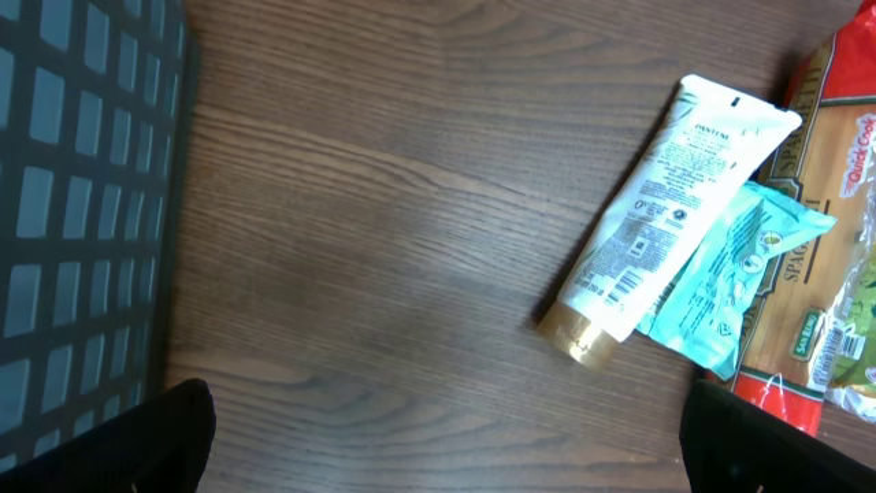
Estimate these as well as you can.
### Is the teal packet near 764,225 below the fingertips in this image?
No.

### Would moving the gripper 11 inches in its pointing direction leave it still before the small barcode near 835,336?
No.

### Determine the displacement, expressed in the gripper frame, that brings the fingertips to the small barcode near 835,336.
Using the gripper's own axes, the move from the fingertips to the small barcode near 835,336 is 9.3 inches to the right, 3.6 inches down and 5.6 inches forward.

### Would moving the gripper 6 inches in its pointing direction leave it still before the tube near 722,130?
Yes.

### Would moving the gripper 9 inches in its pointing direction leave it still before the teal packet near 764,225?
No.

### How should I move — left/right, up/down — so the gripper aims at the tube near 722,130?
It needs 7.2 inches to the right and 0.6 inches up.

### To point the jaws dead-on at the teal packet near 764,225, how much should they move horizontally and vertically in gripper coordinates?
To center the teal packet near 764,225 on the tool axis, the gripper moves 8.1 inches to the right and 1.5 inches down.

